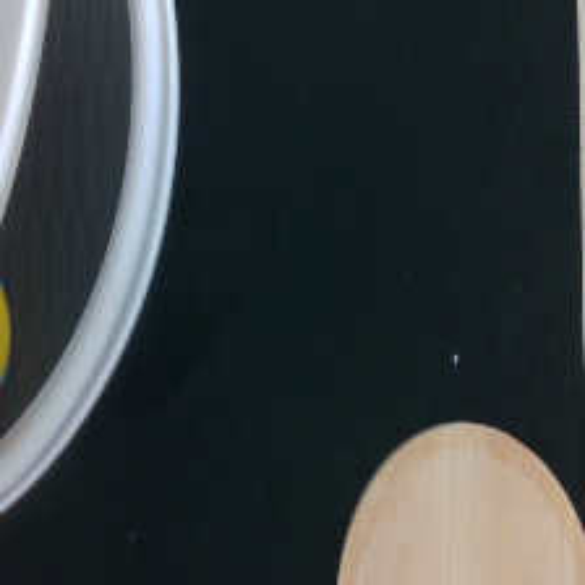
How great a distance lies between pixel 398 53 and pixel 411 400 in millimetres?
113

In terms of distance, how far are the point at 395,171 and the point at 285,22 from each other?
0.073 metres

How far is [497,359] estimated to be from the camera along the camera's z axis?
30.9cm

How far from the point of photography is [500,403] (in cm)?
30.8

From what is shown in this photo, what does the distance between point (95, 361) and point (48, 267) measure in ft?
0.118

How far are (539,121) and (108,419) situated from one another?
229 mm

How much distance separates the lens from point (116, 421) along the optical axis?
309mm

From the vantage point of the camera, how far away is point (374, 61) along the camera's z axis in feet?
1.035

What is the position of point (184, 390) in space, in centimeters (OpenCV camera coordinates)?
(-5.7, 3.1, 30.9)

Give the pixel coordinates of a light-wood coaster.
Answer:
[458,510]

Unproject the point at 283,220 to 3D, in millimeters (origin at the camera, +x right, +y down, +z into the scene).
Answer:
(-9, -24, 312)

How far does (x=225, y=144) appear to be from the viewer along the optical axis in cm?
31.3

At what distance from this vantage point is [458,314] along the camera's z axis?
311 millimetres

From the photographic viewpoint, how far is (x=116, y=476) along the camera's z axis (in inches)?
12.13

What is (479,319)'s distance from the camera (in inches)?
12.22
